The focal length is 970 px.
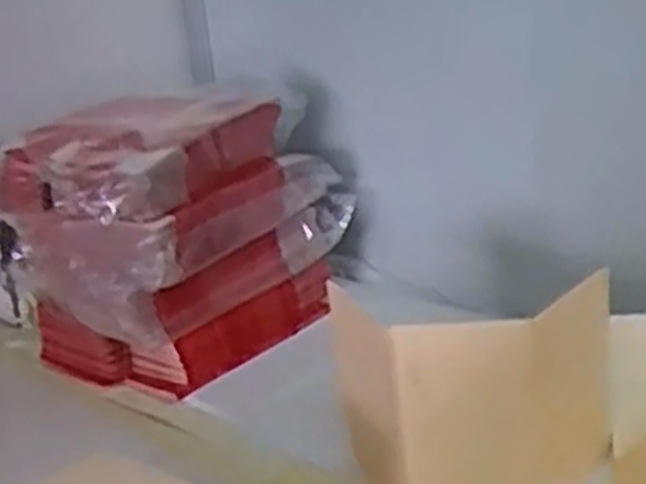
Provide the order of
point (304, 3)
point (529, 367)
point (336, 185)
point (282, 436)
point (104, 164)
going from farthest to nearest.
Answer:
1. point (304, 3)
2. point (336, 185)
3. point (282, 436)
4. point (104, 164)
5. point (529, 367)

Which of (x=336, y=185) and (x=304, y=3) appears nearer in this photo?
(x=336, y=185)

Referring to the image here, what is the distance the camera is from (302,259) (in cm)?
80.9

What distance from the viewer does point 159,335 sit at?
71.9 cm

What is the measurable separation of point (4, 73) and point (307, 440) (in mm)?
477

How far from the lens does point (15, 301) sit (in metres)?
0.913

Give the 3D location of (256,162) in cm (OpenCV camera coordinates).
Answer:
(-5.5, -6.5, 79.3)

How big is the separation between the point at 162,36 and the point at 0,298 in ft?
1.310

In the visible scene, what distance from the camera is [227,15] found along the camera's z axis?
0.962 meters

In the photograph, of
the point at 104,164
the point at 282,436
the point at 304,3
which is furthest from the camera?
the point at 304,3

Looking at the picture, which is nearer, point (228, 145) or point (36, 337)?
point (228, 145)

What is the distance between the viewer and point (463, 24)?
39.51 inches

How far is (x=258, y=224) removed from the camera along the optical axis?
0.765 meters

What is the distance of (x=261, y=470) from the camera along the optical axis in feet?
2.418

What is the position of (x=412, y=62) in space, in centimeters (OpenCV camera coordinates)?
(9.2, -18.5, 100.5)

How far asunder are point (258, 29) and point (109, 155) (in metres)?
0.329

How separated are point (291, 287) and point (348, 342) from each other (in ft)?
0.653

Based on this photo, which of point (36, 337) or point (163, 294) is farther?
point (36, 337)

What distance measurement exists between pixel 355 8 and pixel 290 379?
40.1 cm

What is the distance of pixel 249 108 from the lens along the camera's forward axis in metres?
0.757

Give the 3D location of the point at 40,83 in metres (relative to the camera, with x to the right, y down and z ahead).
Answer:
(-0.296, -0.166, 1.018)

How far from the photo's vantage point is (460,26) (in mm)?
1009

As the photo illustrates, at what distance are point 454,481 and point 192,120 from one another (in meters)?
0.369
